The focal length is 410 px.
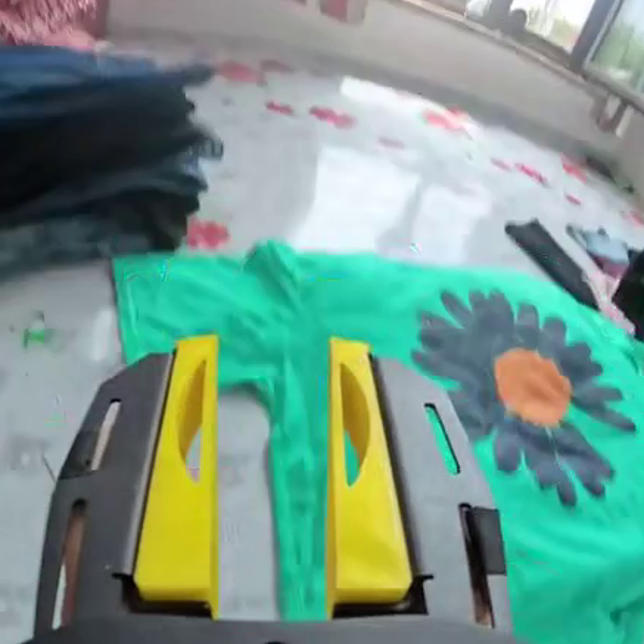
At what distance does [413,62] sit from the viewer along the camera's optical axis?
1584mm

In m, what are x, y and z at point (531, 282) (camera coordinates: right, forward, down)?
(0.422, 0.782, -0.082)

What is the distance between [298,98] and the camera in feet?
3.933

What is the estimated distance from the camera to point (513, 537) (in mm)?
393

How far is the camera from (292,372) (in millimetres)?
466

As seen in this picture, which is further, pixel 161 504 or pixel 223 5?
pixel 223 5

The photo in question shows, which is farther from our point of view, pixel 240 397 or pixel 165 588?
pixel 240 397

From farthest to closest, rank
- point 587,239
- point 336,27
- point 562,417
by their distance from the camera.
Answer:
point 336,27, point 587,239, point 562,417

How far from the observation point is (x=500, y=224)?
951mm

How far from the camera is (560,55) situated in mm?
1792

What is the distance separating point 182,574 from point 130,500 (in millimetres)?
18

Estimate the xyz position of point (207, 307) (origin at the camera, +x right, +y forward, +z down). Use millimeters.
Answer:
(-142, 500, -19)

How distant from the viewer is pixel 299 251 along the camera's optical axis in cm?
63.1

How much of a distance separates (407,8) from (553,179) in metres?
0.902

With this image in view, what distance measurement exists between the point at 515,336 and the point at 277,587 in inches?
20.60

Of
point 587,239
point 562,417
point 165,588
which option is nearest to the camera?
point 165,588

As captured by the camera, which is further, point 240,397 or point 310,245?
point 310,245

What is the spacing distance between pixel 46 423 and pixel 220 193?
0.490 m

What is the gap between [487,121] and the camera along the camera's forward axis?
1.781 meters

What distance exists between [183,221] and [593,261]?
1033 millimetres

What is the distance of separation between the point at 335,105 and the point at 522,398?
42.54 inches

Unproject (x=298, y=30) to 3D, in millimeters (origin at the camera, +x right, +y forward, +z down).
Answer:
(-72, 1440, -1173)

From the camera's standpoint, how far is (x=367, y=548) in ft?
0.219
